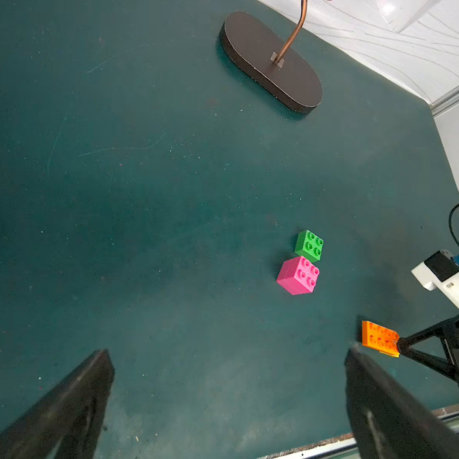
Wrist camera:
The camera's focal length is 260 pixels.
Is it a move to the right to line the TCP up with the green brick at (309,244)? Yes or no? yes
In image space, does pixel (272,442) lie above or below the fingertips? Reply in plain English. Pixel (272,442) appears below the fingertips in the image.
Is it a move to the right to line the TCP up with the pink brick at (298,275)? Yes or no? yes
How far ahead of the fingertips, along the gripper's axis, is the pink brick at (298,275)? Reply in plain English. Moving straight along its axis, the tool tip reaches the level of the pink brick at (298,275) after 187 mm.
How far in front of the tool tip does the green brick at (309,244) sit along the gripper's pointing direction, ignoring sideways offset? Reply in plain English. Looking down the gripper's axis, the fingertips are behind the green brick at (309,244) by 243 mm.
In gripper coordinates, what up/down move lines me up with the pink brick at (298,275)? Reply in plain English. The up/down move of the end effector in its own frame that lines it up with the pink brick at (298,275) is 106 mm down.
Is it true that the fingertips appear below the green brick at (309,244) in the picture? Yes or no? Yes.
